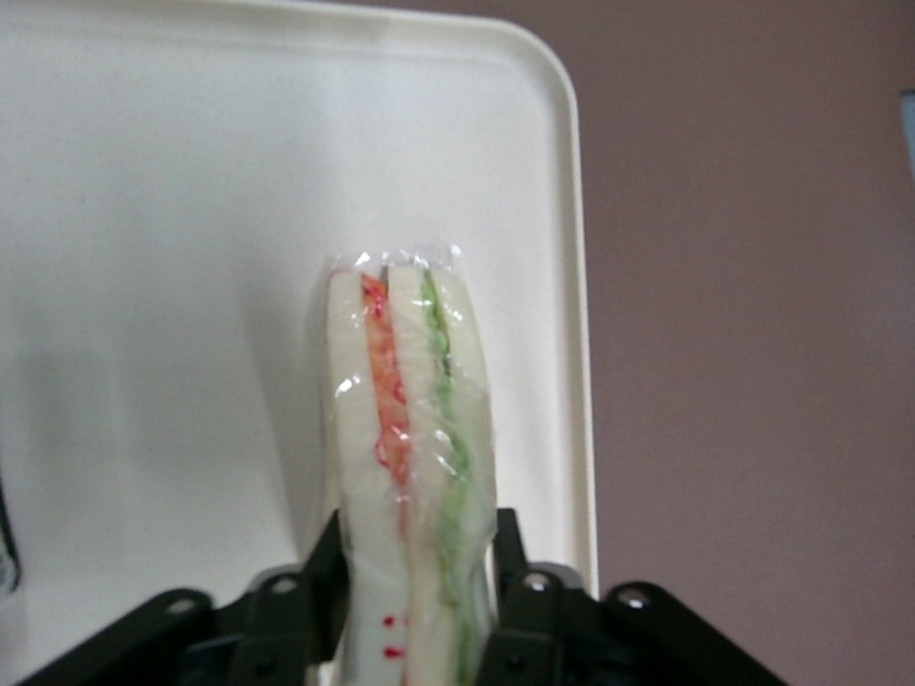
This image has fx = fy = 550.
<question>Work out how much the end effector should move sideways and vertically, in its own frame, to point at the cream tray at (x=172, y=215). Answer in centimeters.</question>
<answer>left by 9.2, up by 9.3</answer>
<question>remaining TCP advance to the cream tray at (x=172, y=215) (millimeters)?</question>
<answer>48</answer>
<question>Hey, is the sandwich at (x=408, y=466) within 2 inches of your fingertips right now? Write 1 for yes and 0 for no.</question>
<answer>1</answer>
